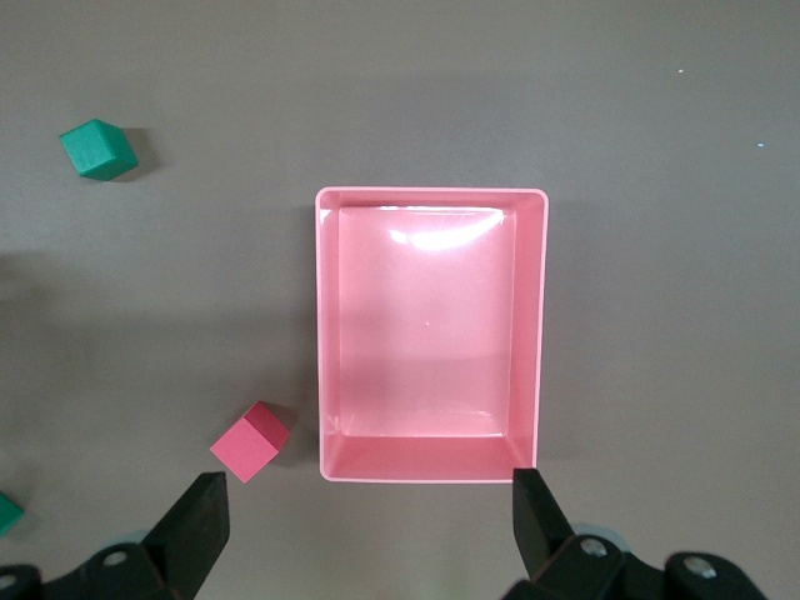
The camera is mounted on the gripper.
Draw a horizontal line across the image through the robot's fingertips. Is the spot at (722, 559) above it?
No

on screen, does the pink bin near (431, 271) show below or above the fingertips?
Above

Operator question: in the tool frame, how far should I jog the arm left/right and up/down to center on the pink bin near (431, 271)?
Right 5.1 cm and up 4.6 cm

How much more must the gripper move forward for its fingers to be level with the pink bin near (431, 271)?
44.4 cm

